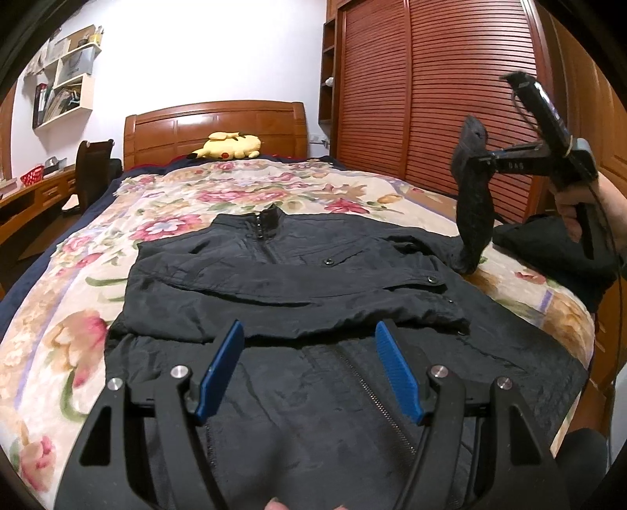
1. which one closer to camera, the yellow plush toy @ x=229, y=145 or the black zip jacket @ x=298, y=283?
The black zip jacket
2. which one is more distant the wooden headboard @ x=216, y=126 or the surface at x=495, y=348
The wooden headboard @ x=216, y=126
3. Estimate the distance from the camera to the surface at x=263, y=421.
155mm
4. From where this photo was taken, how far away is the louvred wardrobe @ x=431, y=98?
805mm
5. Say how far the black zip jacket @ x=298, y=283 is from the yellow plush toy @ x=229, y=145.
1437mm
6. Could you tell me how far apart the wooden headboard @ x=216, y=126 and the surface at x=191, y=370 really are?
1888mm
